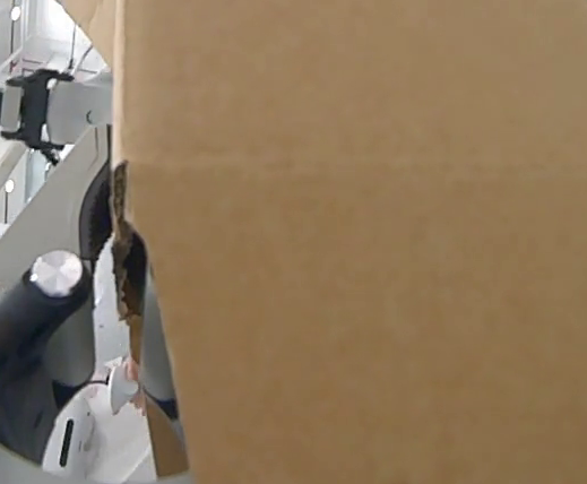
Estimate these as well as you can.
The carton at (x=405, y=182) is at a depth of 7.7 centimetres.
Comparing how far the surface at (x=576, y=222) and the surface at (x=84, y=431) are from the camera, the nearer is the surface at (x=576, y=222).
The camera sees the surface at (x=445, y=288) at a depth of 7.4 centimetres.
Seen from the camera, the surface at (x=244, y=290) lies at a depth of 6.7 centimetres.
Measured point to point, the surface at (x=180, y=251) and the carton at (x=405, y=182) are 3.1 centimetres apart.
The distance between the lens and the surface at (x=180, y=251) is 6.6 centimetres.
